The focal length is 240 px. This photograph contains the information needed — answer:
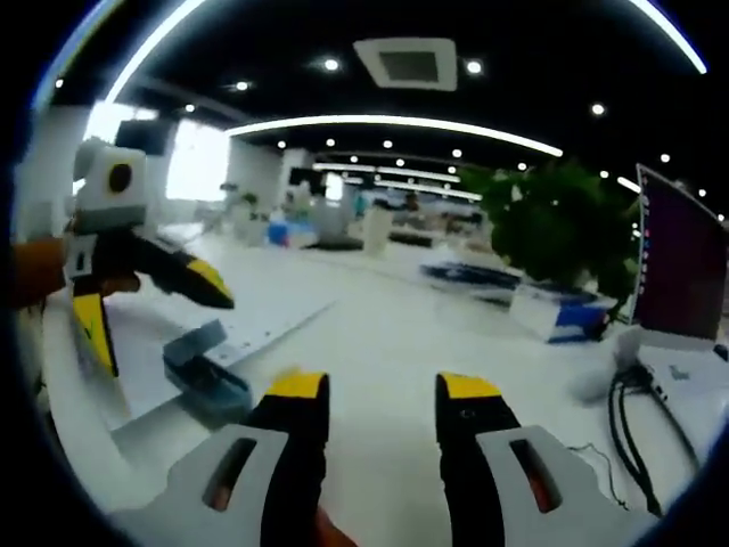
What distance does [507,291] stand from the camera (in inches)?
17.48

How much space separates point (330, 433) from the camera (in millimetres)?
104

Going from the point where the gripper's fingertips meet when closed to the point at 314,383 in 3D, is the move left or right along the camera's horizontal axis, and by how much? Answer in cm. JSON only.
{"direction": "left", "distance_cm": 3.7}

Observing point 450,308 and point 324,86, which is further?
point 324,86

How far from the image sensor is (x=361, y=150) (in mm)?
5038

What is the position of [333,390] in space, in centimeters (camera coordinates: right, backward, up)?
(-2.9, -14.1, -8.2)

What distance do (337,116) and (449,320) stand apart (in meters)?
4.323

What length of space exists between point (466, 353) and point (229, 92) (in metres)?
4.690

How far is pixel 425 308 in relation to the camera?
0.321m

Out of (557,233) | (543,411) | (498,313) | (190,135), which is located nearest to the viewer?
(543,411)

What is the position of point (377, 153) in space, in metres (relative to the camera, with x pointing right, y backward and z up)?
(-0.013, -5.031, 2.512)

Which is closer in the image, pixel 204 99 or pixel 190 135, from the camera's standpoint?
pixel 204 99

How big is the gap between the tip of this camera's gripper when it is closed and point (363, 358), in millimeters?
64

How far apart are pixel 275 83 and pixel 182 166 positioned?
2.355 m

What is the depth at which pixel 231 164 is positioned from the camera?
13.944 feet

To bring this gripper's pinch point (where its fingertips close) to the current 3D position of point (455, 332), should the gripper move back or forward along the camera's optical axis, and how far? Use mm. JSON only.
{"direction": "forward", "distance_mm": 125}

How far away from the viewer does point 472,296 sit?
398 millimetres

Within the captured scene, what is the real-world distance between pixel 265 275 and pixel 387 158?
5306mm

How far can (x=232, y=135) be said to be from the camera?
403.0 centimetres

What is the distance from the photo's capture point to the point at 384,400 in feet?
0.452

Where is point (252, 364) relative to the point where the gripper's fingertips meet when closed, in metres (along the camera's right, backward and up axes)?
(-0.102, -0.019, -0.016)

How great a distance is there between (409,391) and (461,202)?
5482mm

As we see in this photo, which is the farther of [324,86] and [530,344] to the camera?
[324,86]

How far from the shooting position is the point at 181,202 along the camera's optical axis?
3302 mm

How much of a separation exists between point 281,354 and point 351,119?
4.331m

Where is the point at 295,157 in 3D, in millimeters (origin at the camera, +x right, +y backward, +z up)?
(-1988, -5186, 2587)

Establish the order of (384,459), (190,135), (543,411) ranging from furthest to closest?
(190,135) → (543,411) → (384,459)
